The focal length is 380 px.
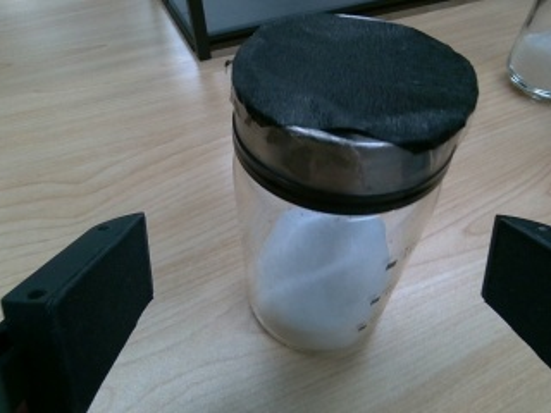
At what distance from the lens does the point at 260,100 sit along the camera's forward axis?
0.250 ft

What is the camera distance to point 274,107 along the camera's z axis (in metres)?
0.074

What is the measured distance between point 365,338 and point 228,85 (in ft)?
0.654

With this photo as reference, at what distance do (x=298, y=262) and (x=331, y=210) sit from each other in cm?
2.5

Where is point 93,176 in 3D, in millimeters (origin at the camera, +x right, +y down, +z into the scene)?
(-103, -17, 213)

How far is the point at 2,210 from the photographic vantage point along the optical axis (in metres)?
0.198

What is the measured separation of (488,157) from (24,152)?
0.914ft

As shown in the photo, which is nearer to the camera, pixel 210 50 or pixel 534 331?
pixel 534 331

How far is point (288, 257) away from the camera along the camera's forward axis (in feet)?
0.336

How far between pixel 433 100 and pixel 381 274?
50 mm

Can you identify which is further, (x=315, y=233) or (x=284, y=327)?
(x=284, y=327)

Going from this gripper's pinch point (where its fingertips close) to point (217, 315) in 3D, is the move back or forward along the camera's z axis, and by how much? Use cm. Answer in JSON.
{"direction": "forward", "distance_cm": 4.6}

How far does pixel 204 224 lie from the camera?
190 mm

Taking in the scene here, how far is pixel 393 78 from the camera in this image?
81mm

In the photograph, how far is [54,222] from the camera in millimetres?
192

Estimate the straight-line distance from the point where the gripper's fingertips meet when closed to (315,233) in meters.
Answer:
0.023

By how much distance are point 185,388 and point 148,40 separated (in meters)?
0.284

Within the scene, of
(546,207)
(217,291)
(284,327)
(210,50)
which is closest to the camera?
(284,327)

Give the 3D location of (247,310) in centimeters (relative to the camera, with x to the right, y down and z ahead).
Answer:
(-1.2, 4.5, 16.0)

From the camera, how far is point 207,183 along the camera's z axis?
208 millimetres

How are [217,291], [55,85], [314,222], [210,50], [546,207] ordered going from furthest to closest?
[210,50]
[55,85]
[546,207]
[217,291]
[314,222]

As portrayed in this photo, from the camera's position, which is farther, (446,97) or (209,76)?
(209,76)

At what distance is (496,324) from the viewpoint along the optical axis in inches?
6.08

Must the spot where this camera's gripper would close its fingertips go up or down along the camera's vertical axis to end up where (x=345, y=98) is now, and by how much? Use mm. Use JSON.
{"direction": "up", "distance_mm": 29}

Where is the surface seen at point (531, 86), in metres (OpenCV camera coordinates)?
(0.174, -0.082, 0.249)

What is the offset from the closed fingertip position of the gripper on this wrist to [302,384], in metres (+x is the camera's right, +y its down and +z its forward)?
(-0.002, 0.060, 0.028)

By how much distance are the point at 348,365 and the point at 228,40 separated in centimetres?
26.9
